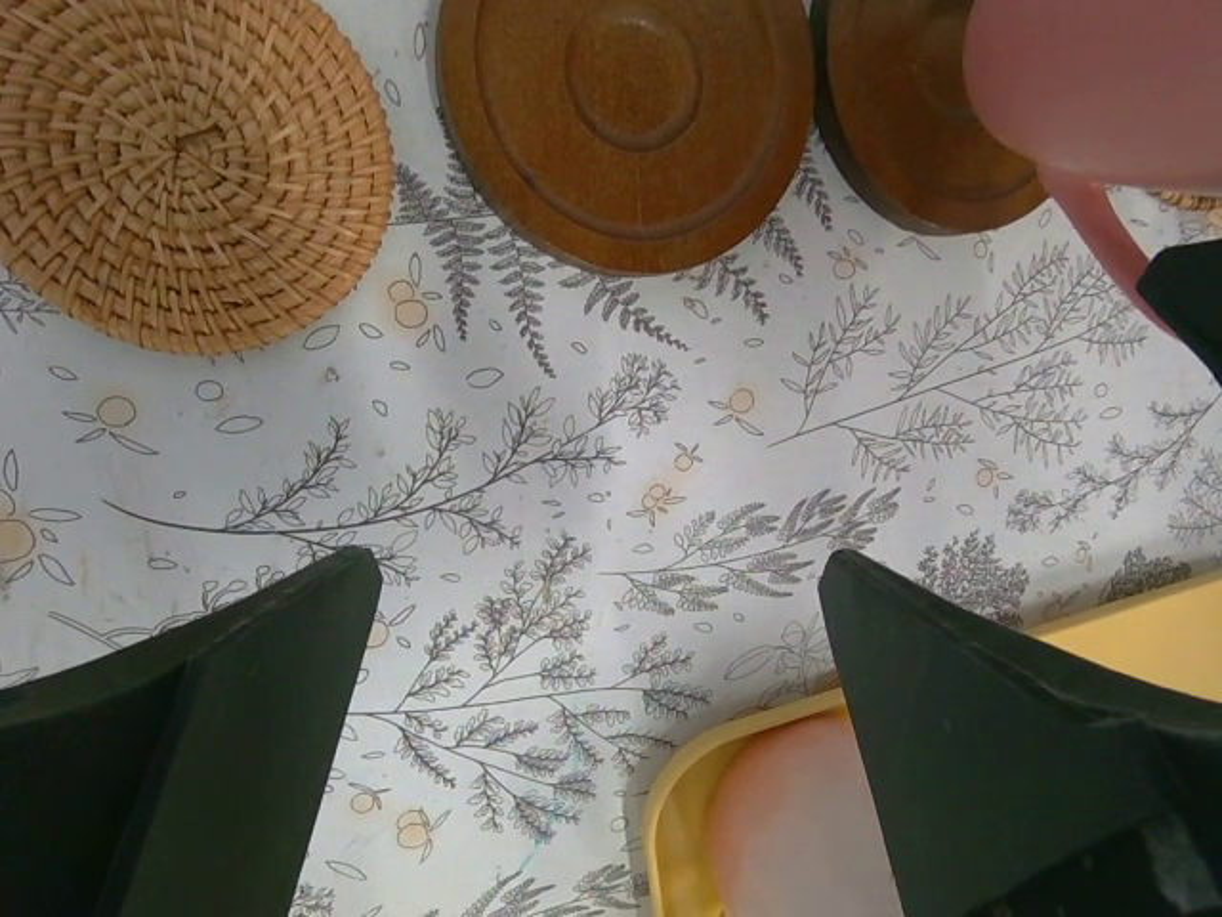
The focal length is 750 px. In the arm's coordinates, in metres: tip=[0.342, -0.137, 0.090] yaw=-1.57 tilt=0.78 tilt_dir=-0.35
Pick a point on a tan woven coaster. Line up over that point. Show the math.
Tan woven coaster: at (197, 170)
Going straight down, the gripper lands at: (516, 492)
Error right in the image ≈ -0.079 m
Error up in the image ≈ 0.084 m
Image right, in the arm's axes = (cos(yaw), sin(yaw)) = (cos(-1.57), sin(-1.57)) = (0.001, -1.000)
Image up, in the arm's axes = (-sin(yaw), cos(yaw)) = (1.000, 0.001)
Move = error right * image right + error up * image up = -0.079 * (0.001, -1.000) + 0.084 * (1.000, 0.001) = (0.084, 0.079) m
Goal = tip + move = (0.342, -0.137) + (0.084, 0.079) = (0.426, -0.058) m
Distance to move = sqrt(0.084^2 + 0.079^2) = 0.115 m
Lined up already (within 0.02 m)? 0.115 >= 0.02, so no
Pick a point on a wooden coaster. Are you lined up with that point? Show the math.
Wooden coaster: at (631, 132)
Going straight down, the gripper lands at: (516, 492)
Error right in the image ≈ 0.032 m
Error up in the image ≈ 0.103 m
Image right, in the arm's axes = (cos(yaw), sin(yaw)) = (cos(-1.57), sin(-1.57)) = (0.001, -1.000)
Image up, in the arm's axes = (-sin(yaw), cos(yaw)) = (1.000, 0.001)
Move = error right * image right + error up * image up = 0.032 * (0.001, -1.000) + 0.103 * (1.000, 0.001) = (0.103, -0.032) m
Goal = tip + move = (0.342, -0.137) + (0.103, -0.032) = (0.445, -0.169) m
Distance to move = sqrt(0.103^2 + (-0.032)^2) = 0.108 m
Lined up (within 0.02 m)? 0.108 >= 0.02, so no
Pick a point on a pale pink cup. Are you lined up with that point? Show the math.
Pale pink cup: at (1100, 90)
Going straight down, the gripper lands at: (516, 492)
Error right in the image ≈ 0.114 m
Error up in the image ≈ 0.100 m
Image right, in the arm's axes = (cos(yaw), sin(yaw)) = (cos(-1.57), sin(-1.57)) = (0.001, -1.000)
Image up, in the arm's axes = (-sin(yaw), cos(yaw)) = (1.000, 0.001)
Move = error right * image right + error up * image up = 0.114 * (0.001, -1.000) + 0.100 * (1.000, 0.001) = (0.100, -0.114) m
Goal = tip + move = (0.342, -0.137) + (0.100, -0.114) = (0.442, -0.251) m
Distance to move = sqrt(0.100^2 + (-0.114)^2) = 0.152 m
Lined up (within 0.02 m)? 0.152 >= 0.02, so no
